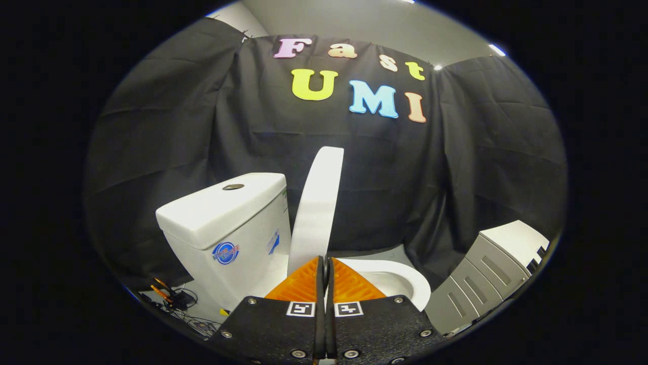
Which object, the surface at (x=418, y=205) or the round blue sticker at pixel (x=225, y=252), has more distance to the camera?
Comparing how far the surface at (x=418, y=205) and the round blue sticker at pixel (x=225, y=252) are from the camera, the farther is the surface at (x=418, y=205).

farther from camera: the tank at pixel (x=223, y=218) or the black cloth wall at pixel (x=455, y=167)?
Comparing the tank at pixel (x=223, y=218) with the black cloth wall at pixel (x=455, y=167), the object at greater depth is the black cloth wall.

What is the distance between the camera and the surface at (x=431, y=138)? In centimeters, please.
Looking through the camera, the surface at (x=431, y=138) is about 102.3 cm away.

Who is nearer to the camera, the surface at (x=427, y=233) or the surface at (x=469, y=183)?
Measured from the camera, the closer of the surface at (x=427, y=233) and the surface at (x=469, y=183) is the surface at (x=469, y=183).

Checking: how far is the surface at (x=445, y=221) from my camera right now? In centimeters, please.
The surface at (x=445, y=221) has a depth from the camera of 95.1 cm.

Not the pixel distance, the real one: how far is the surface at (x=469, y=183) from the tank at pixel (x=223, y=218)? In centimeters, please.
The Euclidean distance from the surface at (x=469, y=183) to the tank at pixel (x=223, y=218) measures 122.7 cm.

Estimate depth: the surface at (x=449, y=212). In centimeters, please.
The scene depth at the surface at (x=449, y=212) is 92.3 cm.

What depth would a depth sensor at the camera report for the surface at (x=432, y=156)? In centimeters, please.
Along the camera's viewing axis, the surface at (x=432, y=156) is 103.3 cm out.

